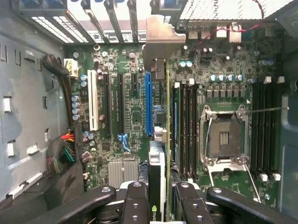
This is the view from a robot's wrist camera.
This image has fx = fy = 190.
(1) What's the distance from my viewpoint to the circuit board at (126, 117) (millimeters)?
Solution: 279
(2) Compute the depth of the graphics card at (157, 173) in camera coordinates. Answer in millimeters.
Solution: 121
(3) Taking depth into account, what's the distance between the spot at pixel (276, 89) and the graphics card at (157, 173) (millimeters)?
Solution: 258
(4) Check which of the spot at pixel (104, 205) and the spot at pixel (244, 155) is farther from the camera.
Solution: spot at pixel (244, 155)
